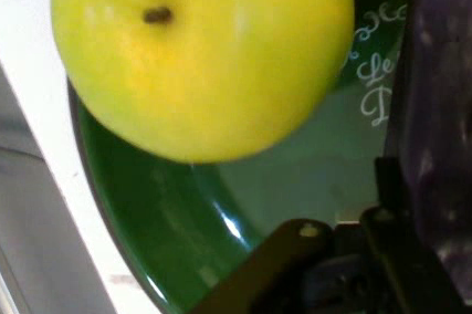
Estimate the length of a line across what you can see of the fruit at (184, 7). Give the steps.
True span ≈ 8.1 cm
Endpoints: (52, 7), (353, 7)
Apparent span = 353 − 52 = 301 px
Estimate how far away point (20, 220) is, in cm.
45.8
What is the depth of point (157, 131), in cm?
17.9
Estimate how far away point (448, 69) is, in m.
0.16
